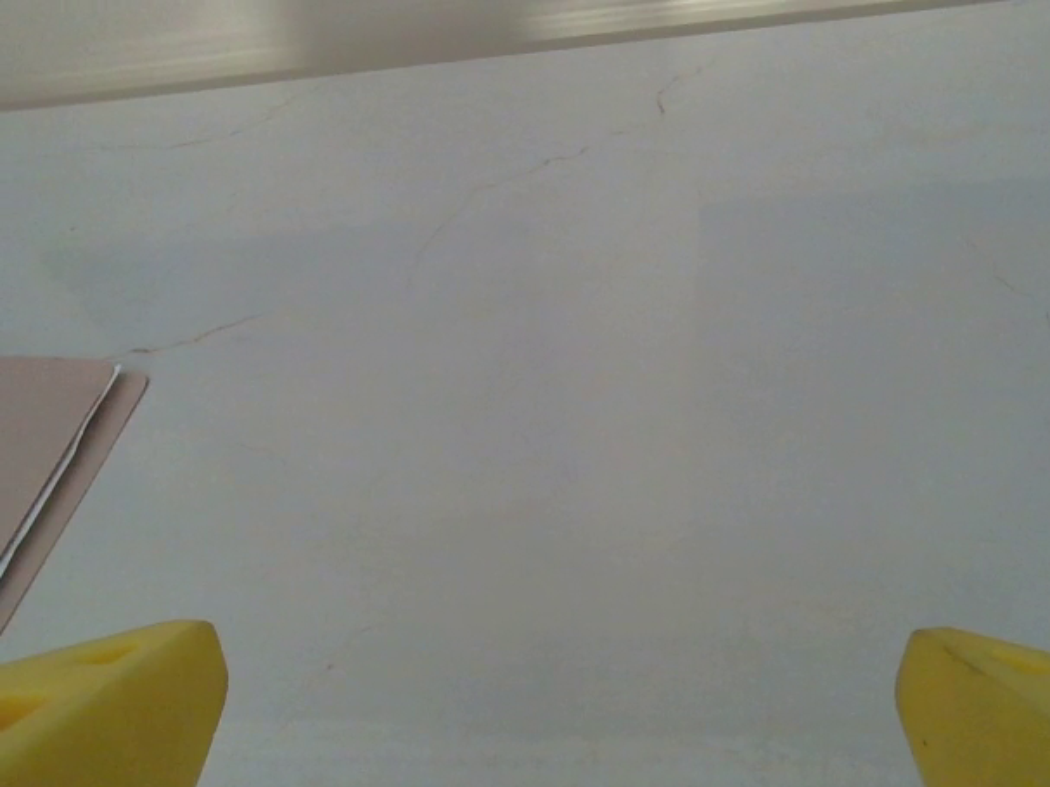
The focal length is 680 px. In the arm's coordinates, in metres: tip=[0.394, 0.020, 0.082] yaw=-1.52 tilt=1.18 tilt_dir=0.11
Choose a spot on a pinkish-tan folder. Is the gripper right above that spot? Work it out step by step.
Pinkish-tan folder: pixel (66, 410)
Where the gripper would land: (598, 780)
Error right in the image ≈ -0.189 m
Error up in the image ≈ 0.122 m
Image right, in the arm's axes = (cos(yaw), sin(yaw)) = (cos(-1.52), sin(-1.52)) = (0.051, -0.999)
Image up, in the arm's axes = (-sin(yaw), cos(yaw)) = (0.999, 0.051)
Move = error right × image right + error up × image up = -0.189 × (0.051, -0.999) + 0.122 × (0.999, 0.051) = (0.112, 0.195) m
Goal = tip + move = (0.394, 0.020) + (0.112, 0.195) = (0.506, 0.215) m
Length of the move = √(0.112² + 0.195²) = 0.225 m
Lined up (within 0.02 m)? 0.225 ≥ 0.02, so no
